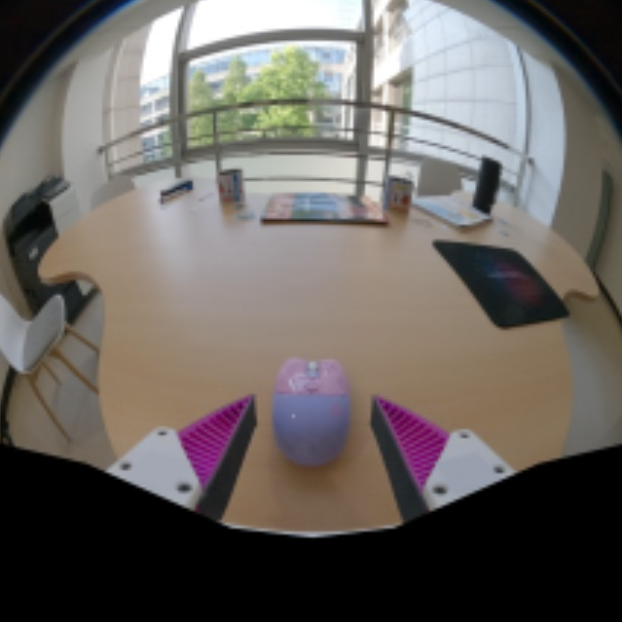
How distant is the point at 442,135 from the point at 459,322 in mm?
1999

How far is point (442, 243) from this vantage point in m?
0.467

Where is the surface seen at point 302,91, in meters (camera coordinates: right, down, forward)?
(-0.068, -1.588, 1.331)

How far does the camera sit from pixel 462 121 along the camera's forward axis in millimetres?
1687

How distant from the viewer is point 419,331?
0.948 feet

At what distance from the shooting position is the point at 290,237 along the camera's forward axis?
0.454 meters

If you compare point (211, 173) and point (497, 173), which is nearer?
point (497, 173)

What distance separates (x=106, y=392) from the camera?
204 millimetres

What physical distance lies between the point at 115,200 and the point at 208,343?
1140 millimetres

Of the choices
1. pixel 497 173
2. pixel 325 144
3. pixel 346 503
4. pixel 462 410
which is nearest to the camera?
pixel 346 503

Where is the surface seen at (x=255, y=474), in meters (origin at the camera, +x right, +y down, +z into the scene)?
(-0.044, 0.131, 0.170)

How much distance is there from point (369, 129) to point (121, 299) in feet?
6.194

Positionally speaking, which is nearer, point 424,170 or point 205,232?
point 205,232

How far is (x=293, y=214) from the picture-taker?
524 mm

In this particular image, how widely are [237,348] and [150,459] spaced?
195mm

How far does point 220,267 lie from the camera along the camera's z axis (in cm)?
38.2

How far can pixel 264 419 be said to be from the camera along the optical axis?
20.8 cm

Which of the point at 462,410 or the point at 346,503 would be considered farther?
the point at 462,410

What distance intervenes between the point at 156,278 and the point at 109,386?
0.672ft

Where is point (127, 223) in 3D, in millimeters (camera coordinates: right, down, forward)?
(-539, -252, 567)

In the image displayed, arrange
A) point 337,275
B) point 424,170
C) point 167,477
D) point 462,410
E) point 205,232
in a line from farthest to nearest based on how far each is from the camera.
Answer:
point 424,170, point 205,232, point 337,275, point 462,410, point 167,477

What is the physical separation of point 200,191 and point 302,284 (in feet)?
2.071

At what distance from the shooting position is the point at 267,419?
20.9cm
